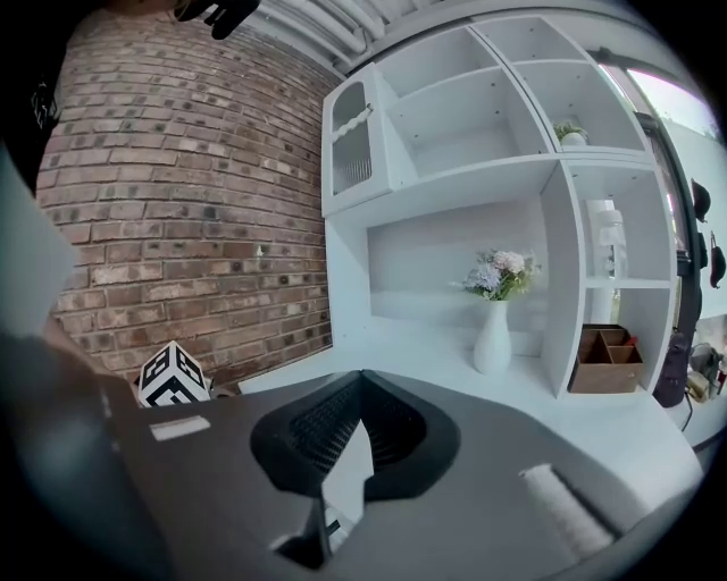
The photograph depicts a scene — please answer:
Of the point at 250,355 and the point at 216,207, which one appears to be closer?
the point at 216,207

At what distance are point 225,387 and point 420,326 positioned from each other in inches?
29.45

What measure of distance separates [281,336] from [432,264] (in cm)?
68.0

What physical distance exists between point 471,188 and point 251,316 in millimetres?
790

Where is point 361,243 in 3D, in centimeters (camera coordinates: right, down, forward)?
(0.1, -20.3, 76.7)

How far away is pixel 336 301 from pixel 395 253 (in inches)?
14.24

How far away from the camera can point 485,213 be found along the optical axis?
53.5 centimetres

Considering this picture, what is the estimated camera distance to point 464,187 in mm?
381

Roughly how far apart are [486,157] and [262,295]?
0.941 meters

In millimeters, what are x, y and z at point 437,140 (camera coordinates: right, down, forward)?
(302, -586, 519)

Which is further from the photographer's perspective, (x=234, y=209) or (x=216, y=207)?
(x=234, y=209)

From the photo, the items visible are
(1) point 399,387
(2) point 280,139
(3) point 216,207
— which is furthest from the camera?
(2) point 280,139

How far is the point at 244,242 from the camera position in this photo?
507mm

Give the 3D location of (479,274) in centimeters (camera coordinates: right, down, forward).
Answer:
(27.6, -3.2, 35.3)

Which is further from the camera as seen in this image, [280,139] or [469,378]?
[280,139]

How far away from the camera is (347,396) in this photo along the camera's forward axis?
0.292 ft

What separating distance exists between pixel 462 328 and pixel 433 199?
1.466ft

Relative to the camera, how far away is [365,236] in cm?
78.2

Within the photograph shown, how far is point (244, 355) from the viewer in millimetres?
504

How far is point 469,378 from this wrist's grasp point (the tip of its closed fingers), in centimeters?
43.5

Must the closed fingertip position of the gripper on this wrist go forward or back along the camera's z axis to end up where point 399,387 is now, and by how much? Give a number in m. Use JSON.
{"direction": "back", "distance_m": 0.025}

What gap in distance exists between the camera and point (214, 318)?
1.424 feet

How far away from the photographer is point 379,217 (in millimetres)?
640

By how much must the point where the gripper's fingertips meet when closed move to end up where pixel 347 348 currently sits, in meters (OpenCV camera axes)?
(-0.049, 0.181, 0.524)

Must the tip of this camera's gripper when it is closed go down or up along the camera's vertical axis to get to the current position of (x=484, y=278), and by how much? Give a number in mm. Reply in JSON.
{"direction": "up", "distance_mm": 74}

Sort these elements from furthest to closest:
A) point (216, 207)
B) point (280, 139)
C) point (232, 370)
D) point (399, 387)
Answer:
point (280, 139), point (232, 370), point (216, 207), point (399, 387)

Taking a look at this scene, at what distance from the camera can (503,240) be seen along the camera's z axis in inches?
19.95
